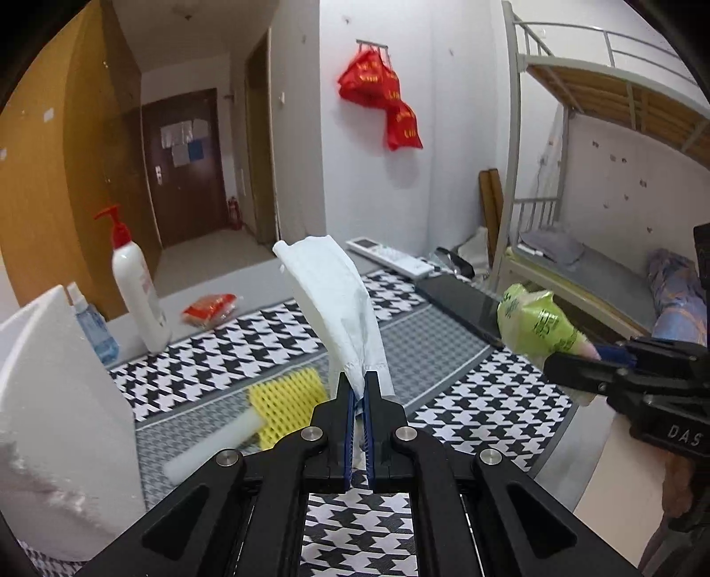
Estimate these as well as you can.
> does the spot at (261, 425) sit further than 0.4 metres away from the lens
no
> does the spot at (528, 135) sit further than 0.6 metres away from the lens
yes
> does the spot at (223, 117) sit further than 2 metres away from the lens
yes
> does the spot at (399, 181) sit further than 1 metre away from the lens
yes
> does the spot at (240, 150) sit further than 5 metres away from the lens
no
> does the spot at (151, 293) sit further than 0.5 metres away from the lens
no
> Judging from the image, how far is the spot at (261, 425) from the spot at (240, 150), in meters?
3.2 metres
